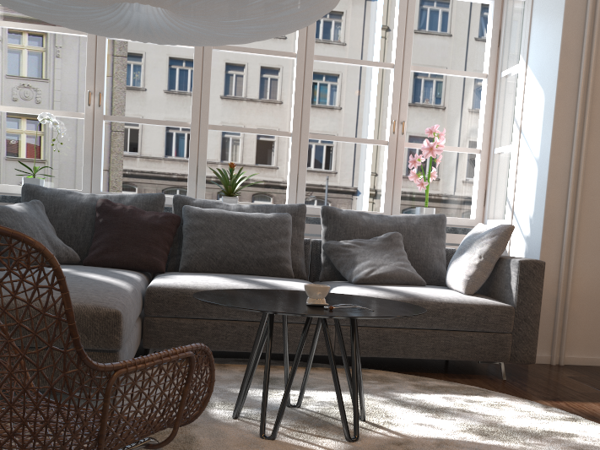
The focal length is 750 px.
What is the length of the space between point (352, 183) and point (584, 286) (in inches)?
2114

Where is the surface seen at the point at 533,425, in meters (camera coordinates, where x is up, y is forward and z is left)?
(-0.80, 2.90, -0.94)

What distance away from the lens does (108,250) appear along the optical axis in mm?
4212

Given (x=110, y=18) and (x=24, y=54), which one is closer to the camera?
(x=110, y=18)

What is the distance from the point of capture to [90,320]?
8.62ft

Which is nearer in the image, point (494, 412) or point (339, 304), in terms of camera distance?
point (339, 304)

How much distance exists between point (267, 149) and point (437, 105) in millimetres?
13578

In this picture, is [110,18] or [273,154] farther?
[273,154]

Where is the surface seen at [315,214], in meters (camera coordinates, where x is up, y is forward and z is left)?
(0.07, 5.28, -0.11)

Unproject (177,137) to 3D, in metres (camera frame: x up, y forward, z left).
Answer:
(6.86, 60.48, 9.66)

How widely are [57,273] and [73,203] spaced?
3.21 m

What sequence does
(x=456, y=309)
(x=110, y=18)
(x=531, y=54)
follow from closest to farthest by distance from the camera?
(x=110, y=18), (x=456, y=309), (x=531, y=54)

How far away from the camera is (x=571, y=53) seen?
4.52m

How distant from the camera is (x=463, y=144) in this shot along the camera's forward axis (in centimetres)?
5401

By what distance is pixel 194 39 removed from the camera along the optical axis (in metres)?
3.06

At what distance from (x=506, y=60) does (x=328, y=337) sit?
53.6ft

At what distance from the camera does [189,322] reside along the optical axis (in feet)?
12.0

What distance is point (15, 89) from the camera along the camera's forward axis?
6018cm

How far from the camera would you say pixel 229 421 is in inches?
106

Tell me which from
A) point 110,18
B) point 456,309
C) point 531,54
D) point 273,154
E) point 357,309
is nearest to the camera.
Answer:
point 357,309

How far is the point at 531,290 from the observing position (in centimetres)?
390

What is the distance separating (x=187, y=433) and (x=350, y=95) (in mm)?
56944

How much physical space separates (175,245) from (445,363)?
5.74 ft
